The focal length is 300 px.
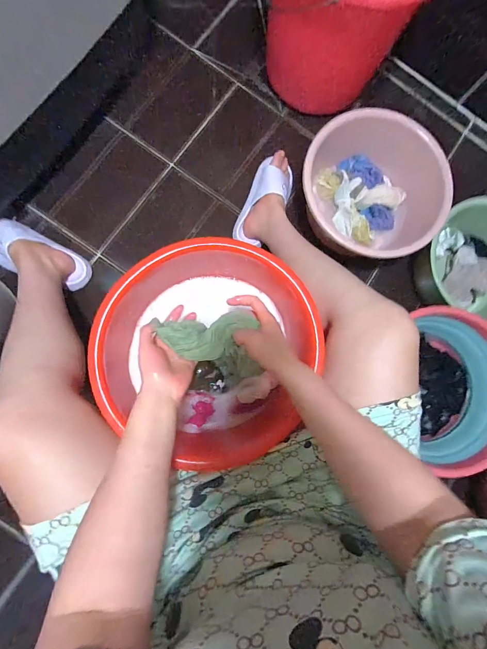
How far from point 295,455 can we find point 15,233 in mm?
734

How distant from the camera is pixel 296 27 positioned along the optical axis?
2.353 ft

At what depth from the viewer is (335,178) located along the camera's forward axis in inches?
30.93

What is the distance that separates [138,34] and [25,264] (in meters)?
0.603

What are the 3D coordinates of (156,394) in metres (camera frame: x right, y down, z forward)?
(-0.112, 0.090, 0.386)

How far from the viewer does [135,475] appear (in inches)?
13.25

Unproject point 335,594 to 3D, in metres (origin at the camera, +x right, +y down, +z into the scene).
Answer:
(0.082, 0.240, 0.268)

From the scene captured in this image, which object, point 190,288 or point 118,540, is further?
point 190,288

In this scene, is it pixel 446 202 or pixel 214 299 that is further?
pixel 446 202

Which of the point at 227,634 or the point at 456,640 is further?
the point at 227,634

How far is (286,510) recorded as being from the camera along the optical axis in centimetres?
43.6

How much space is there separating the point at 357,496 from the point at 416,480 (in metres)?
0.067

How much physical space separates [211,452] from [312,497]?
0.650ft

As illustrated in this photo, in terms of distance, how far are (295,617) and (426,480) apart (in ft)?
0.600

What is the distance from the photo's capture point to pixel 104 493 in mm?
324

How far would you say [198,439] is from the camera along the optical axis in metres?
0.554

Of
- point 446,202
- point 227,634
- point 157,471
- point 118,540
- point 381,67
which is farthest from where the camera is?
point 381,67

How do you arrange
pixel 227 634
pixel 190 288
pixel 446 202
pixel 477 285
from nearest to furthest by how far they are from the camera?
pixel 227 634 → pixel 190 288 → pixel 446 202 → pixel 477 285

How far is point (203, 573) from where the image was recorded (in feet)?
1.224

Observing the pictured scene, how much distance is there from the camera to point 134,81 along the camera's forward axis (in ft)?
2.462

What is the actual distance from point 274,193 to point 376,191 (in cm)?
27.0

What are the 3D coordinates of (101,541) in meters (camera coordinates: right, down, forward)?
(-0.139, 0.212, 0.294)

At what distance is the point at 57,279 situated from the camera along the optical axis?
64.6cm
